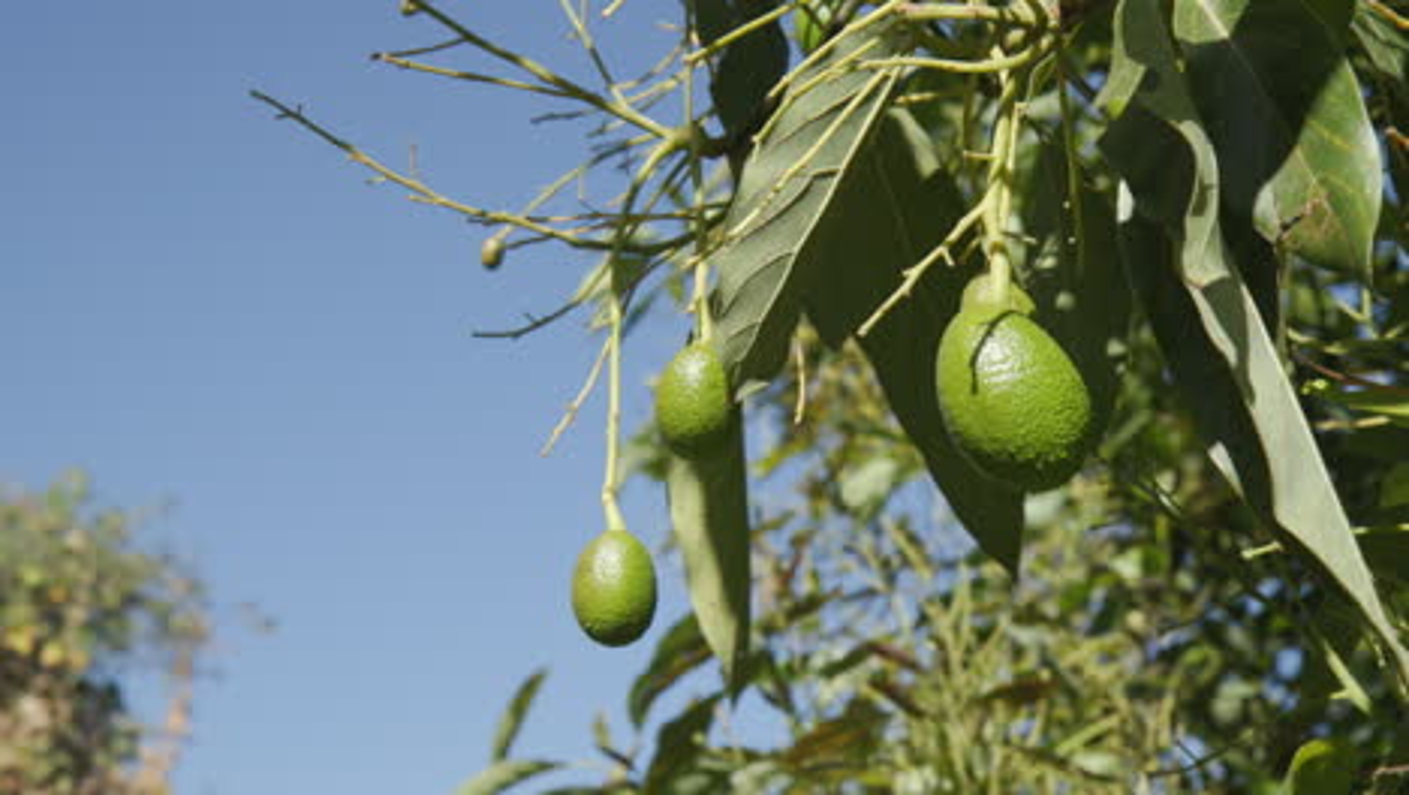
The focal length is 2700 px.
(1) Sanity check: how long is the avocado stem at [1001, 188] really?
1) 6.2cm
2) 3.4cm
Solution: 1)
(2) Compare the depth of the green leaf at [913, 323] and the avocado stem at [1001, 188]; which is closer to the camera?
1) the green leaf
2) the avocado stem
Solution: 2)
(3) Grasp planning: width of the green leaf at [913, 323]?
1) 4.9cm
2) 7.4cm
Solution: 1)
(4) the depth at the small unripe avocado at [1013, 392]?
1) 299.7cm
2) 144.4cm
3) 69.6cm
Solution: 3)
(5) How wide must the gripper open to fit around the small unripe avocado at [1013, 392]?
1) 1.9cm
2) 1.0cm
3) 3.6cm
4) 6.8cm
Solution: 3)
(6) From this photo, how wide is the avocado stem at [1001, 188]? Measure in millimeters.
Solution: 6mm
